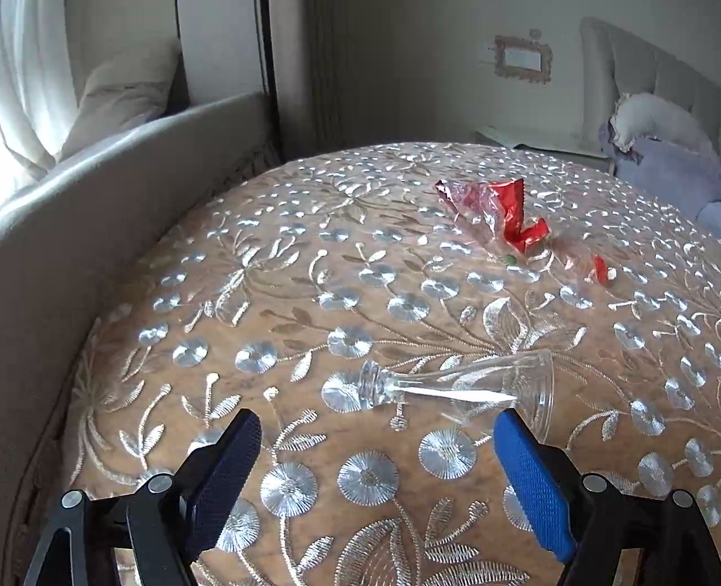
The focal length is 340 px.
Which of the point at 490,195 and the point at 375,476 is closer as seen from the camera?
the point at 375,476

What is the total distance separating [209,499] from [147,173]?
15.32 inches

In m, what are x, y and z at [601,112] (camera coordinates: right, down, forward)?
(0.970, -0.782, 1.018)

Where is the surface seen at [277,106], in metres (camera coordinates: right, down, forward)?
(-0.226, -0.511, 0.821)

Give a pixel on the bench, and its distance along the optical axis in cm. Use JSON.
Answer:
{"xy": [206, 300], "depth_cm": 23.0}

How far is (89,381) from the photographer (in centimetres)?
17.2

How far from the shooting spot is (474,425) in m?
0.140

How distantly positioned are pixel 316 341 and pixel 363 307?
3.8 cm

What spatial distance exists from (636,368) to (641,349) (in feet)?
0.064

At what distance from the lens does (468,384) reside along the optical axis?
0.159 metres

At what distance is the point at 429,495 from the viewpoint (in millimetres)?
117

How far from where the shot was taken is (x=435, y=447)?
0.438ft

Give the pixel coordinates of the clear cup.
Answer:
(463, 389)

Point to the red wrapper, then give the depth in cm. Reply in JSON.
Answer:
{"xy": [502, 216], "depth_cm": 22.7}

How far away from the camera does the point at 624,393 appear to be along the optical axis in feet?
0.461

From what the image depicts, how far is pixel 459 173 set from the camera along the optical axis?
410 mm

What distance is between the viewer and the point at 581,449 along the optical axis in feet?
0.398

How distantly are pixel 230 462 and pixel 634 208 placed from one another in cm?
51.2

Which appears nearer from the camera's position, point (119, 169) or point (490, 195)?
point (490, 195)

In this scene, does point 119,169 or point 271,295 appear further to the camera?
point 119,169
